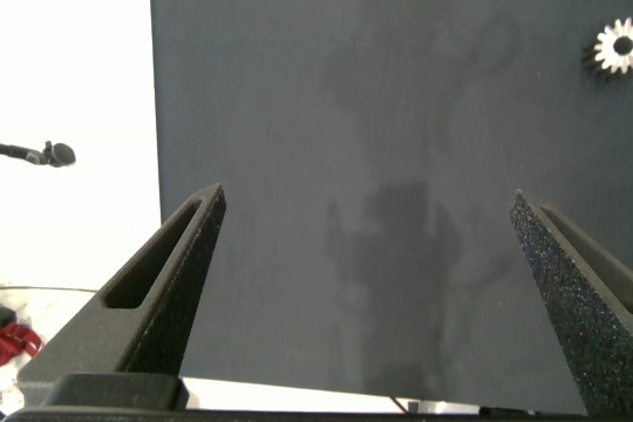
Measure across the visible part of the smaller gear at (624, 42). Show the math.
True size ≈ 4.0 cm
Edge pixels: (624, 24), (624, 73)
Apparent size = 73 − 24 = 49 px
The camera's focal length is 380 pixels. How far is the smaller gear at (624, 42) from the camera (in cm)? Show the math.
Distance = focal length × true size ÷ apparent size = 380 × 4.0 ÷ 49 = 31.0 cm
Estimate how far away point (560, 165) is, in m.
0.345
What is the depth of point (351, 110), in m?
0.374
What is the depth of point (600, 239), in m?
0.344
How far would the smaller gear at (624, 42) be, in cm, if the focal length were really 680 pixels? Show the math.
Distance = focal length × true size ÷ apparent size = 680 × 4.0 ÷ 49 = 55.5 cm
